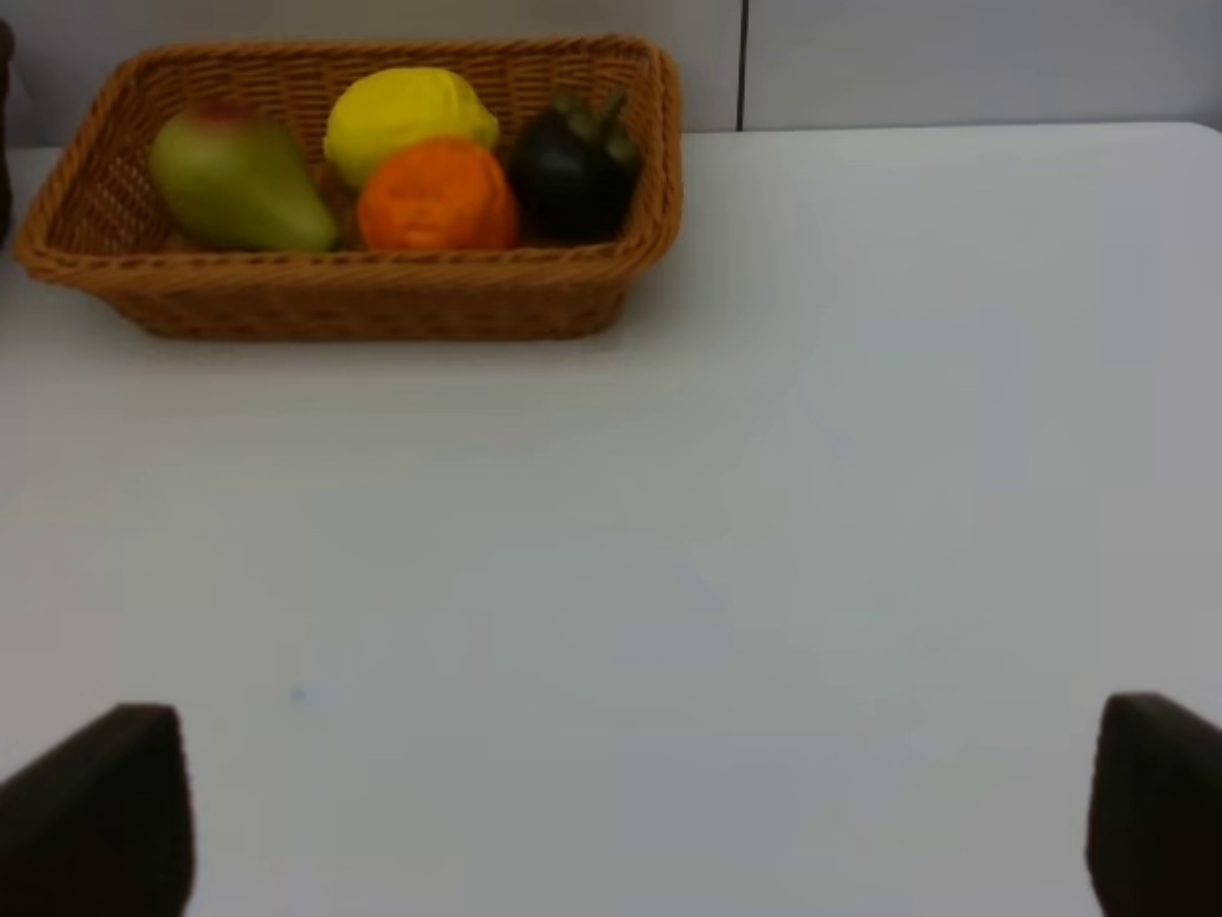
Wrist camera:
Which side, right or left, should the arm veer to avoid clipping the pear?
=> right
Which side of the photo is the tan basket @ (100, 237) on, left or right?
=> left
